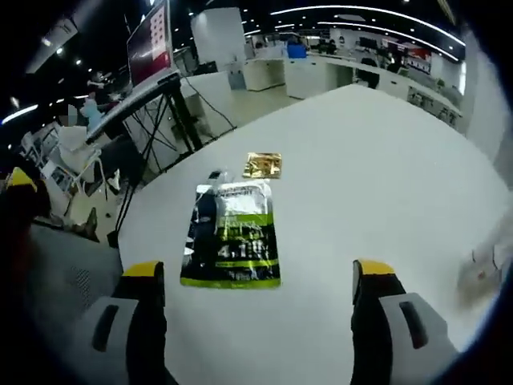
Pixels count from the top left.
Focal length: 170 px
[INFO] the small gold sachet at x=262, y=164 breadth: 6.3 centimeters
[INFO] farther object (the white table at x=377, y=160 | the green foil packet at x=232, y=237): the white table
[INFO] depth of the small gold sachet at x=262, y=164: 29.2 centimeters
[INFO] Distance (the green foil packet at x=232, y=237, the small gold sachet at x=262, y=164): 14.1 centimeters
